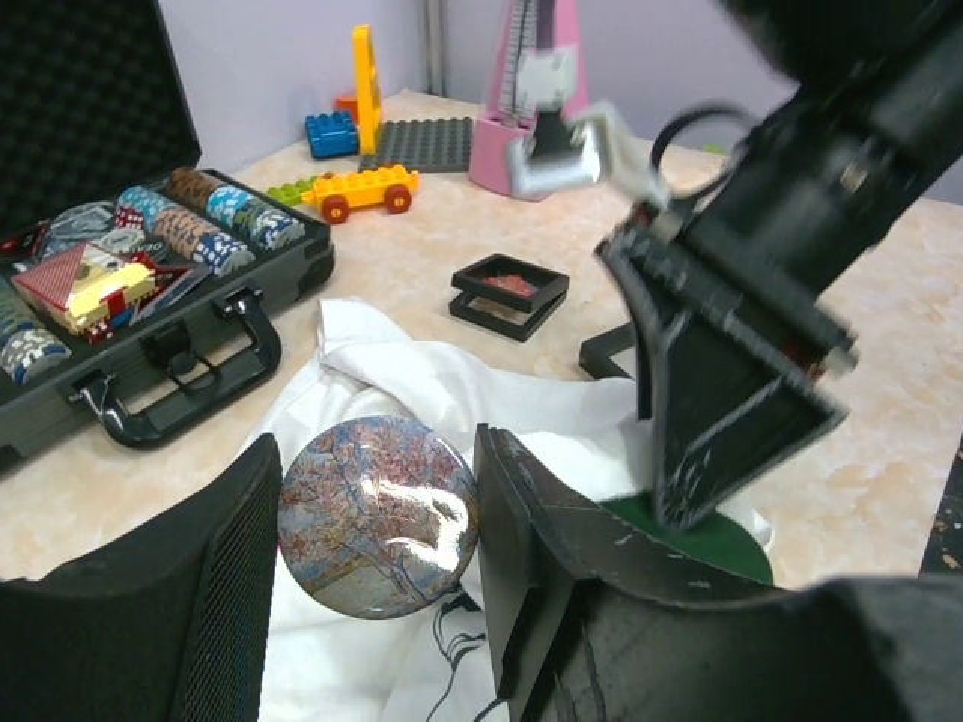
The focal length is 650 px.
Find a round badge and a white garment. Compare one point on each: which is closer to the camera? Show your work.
Round badge: pixel (379, 507), depth ≈ 13.3 cm
White garment: pixel (361, 670), depth ≈ 30.3 cm
Compare the depths: 13.3 < 30.3
Closer to the camera: round badge
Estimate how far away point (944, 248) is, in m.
0.53
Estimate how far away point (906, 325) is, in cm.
46.7
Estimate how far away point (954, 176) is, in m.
0.63
